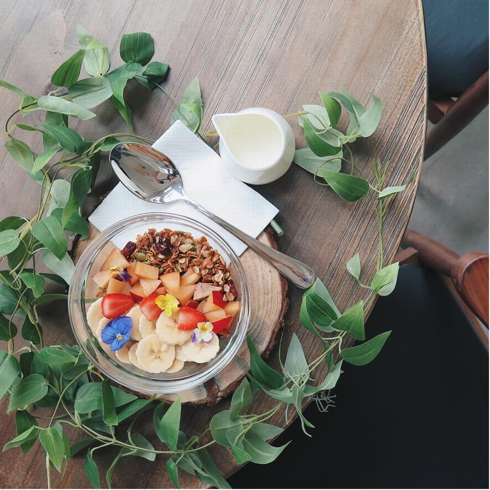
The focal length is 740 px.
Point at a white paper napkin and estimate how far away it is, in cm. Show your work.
Location: (197, 187)
Edge pixels: (117, 184), (278, 210)
Size in the image = sqrt((278 - 117)**2 + (210 - 184)**2) = 163 px
True size ~ 12.8 cm
Depth = focal length * true size / size in the image = 740 * 12.8 / 163 = 58.1 cm
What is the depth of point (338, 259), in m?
0.58
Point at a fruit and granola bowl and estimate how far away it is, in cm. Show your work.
Location: (159, 302)
Edge pixels: (85, 251), (233, 355)
Size in the image = sqrt((233 - 85)**2 + (355 - 251)**2) = 181 px
True size ~ 13.9 cm
Depth = focal length * true size / size in the image = 740 * 13.9 / 181 = 56.8 cm
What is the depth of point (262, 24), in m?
0.58
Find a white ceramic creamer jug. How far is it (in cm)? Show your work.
Location: (255, 144)
Edge pixels: (215, 114), (287, 169)
Size in the image = sqrt((287 - 215)**2 + (169 - 114)**2) = 91 px
True size ~ 6.9 cm
Depth = focal length * true size / size in the image = 740 * 6.9 / 91 = 56.1 cm
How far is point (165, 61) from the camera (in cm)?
59.2
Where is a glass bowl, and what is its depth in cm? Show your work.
Location: (89, 293)
Edge pixels: (100, 234), (207, 379)
Size in the image = sqrt((207 - 100)**2 + (379 - 234)**2) = 180 px
True size ~ 13.8 cm
Depth = focal length * true size / size in the image = 740 * 13.8 / 180 = 56.7 cm
